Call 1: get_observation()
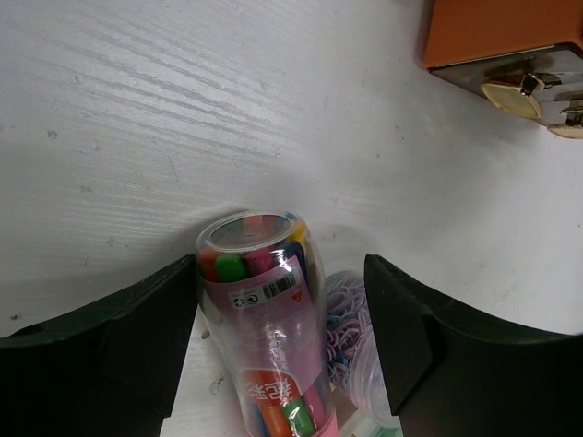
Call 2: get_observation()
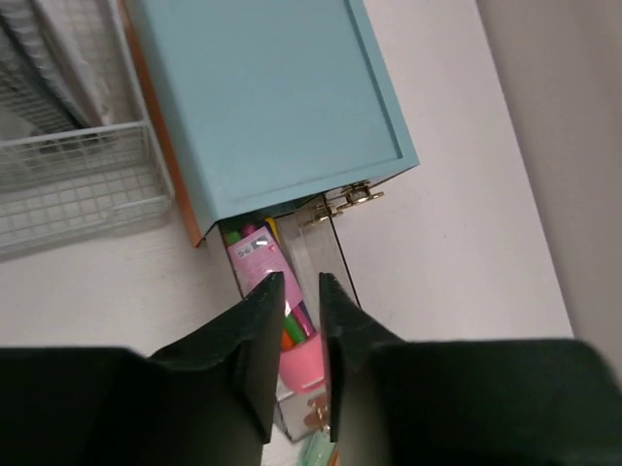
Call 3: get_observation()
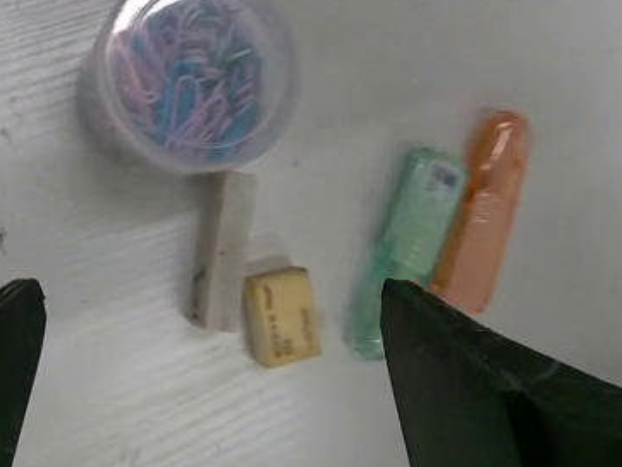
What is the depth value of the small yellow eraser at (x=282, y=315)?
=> 24.1 cm
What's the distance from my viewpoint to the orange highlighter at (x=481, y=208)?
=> 27.7 cm
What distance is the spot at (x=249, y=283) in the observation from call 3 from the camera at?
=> 24.3 cm
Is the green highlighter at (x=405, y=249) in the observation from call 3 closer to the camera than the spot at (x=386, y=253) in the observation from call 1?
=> No
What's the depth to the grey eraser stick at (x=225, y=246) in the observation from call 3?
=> 22.6 cm
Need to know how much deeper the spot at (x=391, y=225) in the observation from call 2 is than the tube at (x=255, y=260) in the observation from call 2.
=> 19.2 cm
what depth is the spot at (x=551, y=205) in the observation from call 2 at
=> 53.7 cm
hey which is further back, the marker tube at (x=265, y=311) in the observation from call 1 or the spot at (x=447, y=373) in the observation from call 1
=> The marker tube at (x=265, y=311) in the observation from call 1
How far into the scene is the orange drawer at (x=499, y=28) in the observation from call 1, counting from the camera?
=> 16.1 cm
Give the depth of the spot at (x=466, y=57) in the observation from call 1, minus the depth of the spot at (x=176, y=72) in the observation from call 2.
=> -5.6 cm
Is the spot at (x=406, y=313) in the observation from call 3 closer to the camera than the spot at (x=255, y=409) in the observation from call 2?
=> No
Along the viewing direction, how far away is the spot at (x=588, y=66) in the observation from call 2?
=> 46.2 cm
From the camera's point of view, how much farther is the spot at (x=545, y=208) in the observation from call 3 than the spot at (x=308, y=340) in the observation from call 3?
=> 6.2 cm
